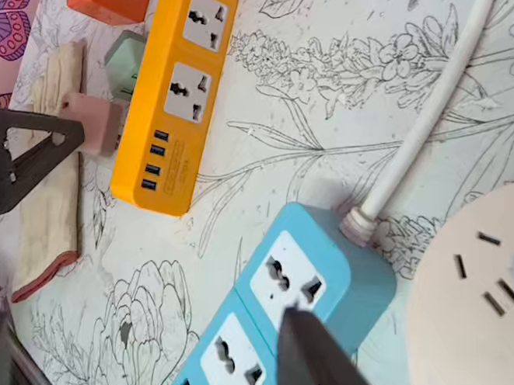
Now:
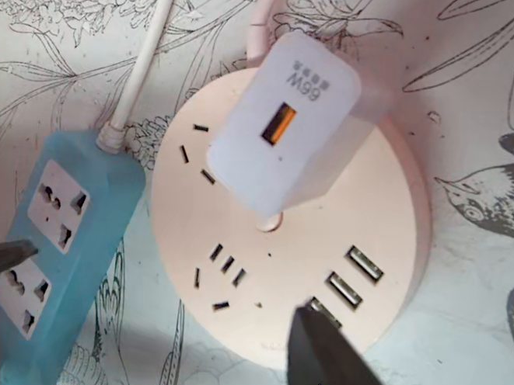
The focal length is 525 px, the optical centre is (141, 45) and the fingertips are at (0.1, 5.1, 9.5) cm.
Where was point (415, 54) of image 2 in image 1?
out of view
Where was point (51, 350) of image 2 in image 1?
out of view
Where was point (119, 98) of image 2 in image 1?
[373, 184]
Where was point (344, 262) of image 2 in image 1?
out of view
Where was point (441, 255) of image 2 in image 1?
out of view
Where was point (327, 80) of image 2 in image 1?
out of view
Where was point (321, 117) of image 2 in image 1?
out of view
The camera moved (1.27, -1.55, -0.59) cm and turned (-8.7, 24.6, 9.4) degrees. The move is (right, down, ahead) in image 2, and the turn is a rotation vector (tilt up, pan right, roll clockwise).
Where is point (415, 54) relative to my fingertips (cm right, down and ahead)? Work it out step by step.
Same point in image 1: out of view, so can't triangulate
Depth by eye ≈ 20.9 cm
Right of the camera = (x - centre x) · depth / focal length = (415 - 141) · 20.9 / 525 = 10.9 cm
Down from the camera = (y - centre y) · depth / focal length = (54 - 45) · 20.9 / 525 = 0.4 cm
Offset = (right, down, depth) - fingertips = (10.9, 0.4, 20.9) - (0.1, 5.1, 9.5) = (10.8, -4.7, 11.4) cm
If I closed now, would that point be between the fingertips? no
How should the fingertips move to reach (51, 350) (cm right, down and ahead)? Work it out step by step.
Same point in image 1: out of view, so can't triangulate
Depth by eye ≈ 27.6 cm
Right of the camera ≈ -4.7 cm
Down from the camera ≈ 15.0 cm
Offset = (right, down, depth) - fingertips = (-4.7, 15.0, 27.6) - (0.1, 5.1, 9.5) = (-4.8, 9.9, 18.1) cm
If I closed now, would that point be between the fingertips? no
